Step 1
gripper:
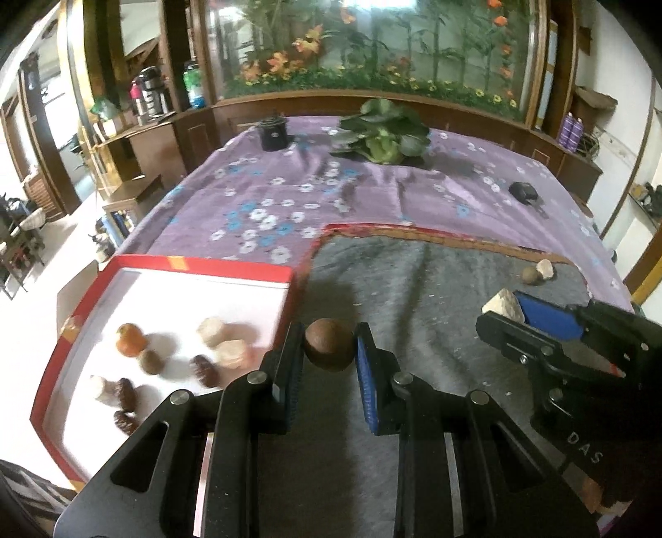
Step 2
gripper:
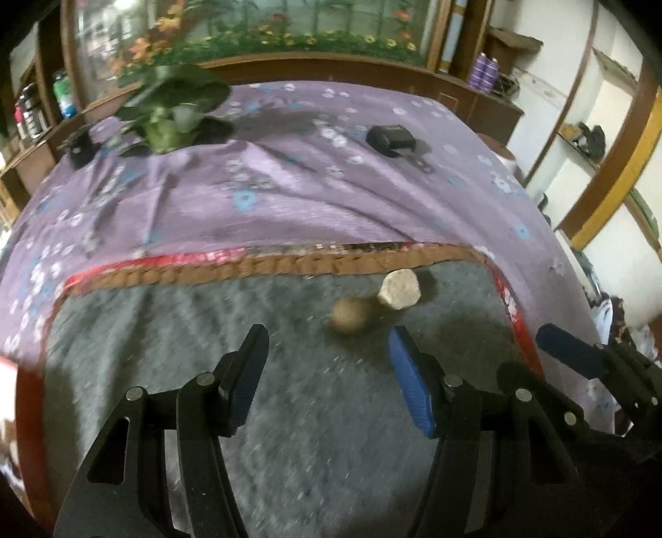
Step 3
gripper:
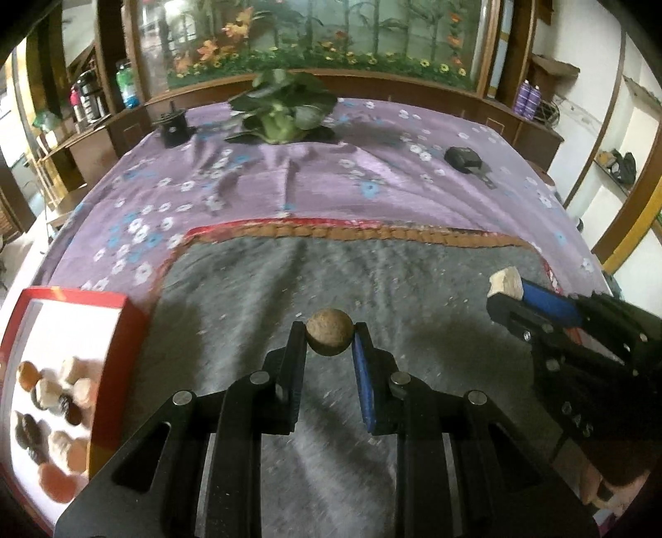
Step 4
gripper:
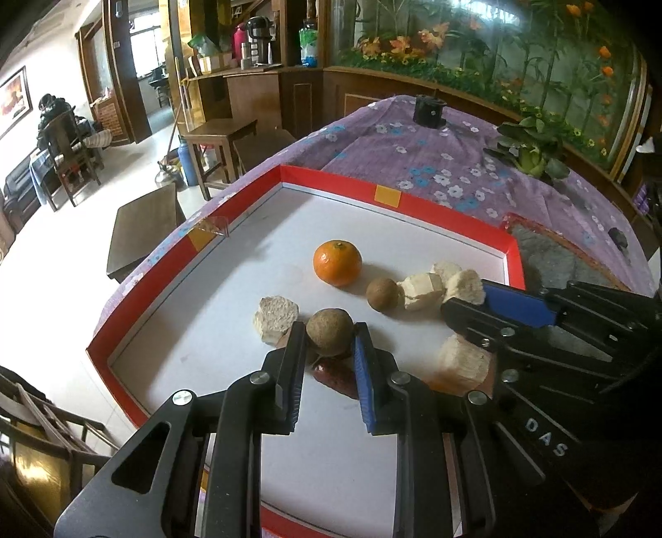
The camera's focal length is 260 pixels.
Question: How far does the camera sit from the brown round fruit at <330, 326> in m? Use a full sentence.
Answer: The camera is separated from the brown round fruit at <330, 326> by 0.112 meters.

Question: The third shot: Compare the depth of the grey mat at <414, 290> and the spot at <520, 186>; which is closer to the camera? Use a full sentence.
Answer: Of the grey mat at <414, 290> and the spot at <520, 186>, the one in front from the camera's view is the grey mat at <414, 290>.

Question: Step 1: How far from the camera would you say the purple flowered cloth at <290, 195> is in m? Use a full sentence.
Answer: The estimated depth of the purple flowered cloth at <290, 195> from the camera is 0.358 meters.

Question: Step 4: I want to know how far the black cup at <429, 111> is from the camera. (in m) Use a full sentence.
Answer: The camera depth at the black cup at <429, 111> is 0.416 meters.

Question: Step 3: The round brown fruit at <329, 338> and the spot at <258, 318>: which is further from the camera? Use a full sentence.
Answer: Out of the round brown fruit at <329, 338> and the spot at <258, 318>, the one further from the camera is the spot at <258, 318>.

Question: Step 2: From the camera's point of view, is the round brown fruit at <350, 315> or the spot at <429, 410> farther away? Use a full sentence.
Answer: Looking at the spot at <429, 410> and the round brown fruit at <350, 315>, the one further back is the round brown fruit at <350, 315>.

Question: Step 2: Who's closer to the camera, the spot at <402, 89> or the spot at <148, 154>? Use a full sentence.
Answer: Between the spot at <402, 89> and the spot at <148, 154>, the one more in the foreground is the spot at <148, 154>.

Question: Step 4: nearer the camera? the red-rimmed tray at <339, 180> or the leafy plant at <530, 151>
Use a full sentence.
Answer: Comparing the red-rimmed tray at <339, 180> and the leafy plant at <530, 151>, the smaller distance from the camera belongs to the red-rimmed tray.

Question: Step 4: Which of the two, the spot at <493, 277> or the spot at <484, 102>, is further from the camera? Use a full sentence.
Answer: In terms of distance to the camera, between the spot at <493, 277> and the spot at <484, 102> the larger belongs to the spot at <484, 102>.

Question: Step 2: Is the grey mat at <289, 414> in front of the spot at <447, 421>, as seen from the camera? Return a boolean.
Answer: False

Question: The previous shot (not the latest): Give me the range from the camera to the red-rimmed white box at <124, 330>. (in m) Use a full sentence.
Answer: As far as I can tell, the red-rimmed white box at <124, 330> is 0.137 meters from the camera.

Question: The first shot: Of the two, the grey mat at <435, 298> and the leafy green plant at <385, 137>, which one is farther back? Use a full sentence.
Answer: In terms of distance to the camera, between the grey mat at <435, 298> and the leafy green plant at <385, 137> the larger belongs to the leafy green plant.

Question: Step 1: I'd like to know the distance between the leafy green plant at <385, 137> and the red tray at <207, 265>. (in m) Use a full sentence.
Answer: The 3D distance between the leafy green plant at <385, 137> and the red tray at <207, 265> comes to 0.335 meters.

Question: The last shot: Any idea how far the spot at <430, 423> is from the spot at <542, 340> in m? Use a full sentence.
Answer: The spot at <430, 423> and the spot at <542, 340> sit about 0.067 meters from each other.

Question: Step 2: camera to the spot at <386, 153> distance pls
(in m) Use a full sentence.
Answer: The distance between the lens and the spot at <386, 153> is 0.272 meters.

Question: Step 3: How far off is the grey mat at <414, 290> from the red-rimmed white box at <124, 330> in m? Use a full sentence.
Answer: Measured in 3D, the distance from the red-rimmed white box at <124, 330> to the grey mat at <414, 290> is 0.224 meters.

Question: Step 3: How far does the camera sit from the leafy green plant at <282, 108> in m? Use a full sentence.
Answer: The camera's distance to the leafy green plant at <282, 108> comes out to 0.298 meters.

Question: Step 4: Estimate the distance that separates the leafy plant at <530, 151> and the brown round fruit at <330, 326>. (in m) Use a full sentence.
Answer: The segment joining the leafy plant at <530, 151> and the brown round fruit at <330, 326> has a length of 0.485 meters.

